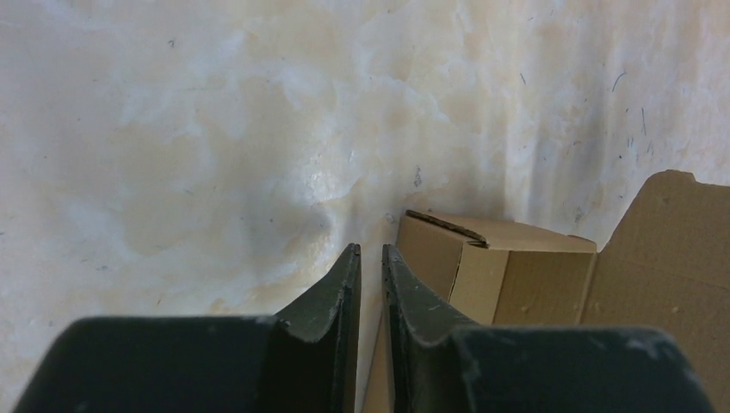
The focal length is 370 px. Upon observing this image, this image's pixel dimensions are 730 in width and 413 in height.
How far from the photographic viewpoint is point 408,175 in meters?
0.19

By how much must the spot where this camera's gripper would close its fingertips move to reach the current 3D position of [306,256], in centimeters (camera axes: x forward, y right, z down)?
(1.7, -2.9, 0.3)

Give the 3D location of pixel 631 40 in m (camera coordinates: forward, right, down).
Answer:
(0.263, 0.187, -0.119)

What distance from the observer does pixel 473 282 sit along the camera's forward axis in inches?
8.82

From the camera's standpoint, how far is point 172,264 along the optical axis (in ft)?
0.45

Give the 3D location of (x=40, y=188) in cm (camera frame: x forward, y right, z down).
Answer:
(11.5, -10.3, -0.6)

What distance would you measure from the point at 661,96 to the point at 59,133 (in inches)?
15.31

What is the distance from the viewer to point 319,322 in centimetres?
7.5

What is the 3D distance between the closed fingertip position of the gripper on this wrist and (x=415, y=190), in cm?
5.4

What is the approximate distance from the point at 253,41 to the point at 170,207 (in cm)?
6.9

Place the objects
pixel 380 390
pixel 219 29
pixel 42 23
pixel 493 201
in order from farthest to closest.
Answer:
pixel 493 201 → pixel 380 390 → pixel 219 29 → pixel 42 23

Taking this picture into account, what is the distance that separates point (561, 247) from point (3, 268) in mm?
213

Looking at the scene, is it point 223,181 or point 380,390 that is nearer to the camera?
point 223,181

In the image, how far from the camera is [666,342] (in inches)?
1.26

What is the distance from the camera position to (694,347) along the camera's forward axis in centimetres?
16.4

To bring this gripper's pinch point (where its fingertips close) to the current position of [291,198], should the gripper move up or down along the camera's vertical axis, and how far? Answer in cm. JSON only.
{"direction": "up", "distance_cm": 2.3}

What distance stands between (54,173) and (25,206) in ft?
0.04

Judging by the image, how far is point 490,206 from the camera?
0.22 m

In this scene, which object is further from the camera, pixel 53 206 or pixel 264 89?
pixel 264 89

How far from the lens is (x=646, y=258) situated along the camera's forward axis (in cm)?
17.8

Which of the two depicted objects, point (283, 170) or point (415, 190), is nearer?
point (283, 170)

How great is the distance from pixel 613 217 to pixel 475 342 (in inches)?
12.74

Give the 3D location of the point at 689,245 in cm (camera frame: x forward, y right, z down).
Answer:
(16.5, 14.3, 1.8)

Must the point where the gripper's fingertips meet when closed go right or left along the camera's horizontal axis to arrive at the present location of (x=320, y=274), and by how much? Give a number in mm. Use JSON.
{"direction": "left", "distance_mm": 23}

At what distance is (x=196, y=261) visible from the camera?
143 millimetres

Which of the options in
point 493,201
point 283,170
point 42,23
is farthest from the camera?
point 493,201

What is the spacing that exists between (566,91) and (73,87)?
0.25 metres
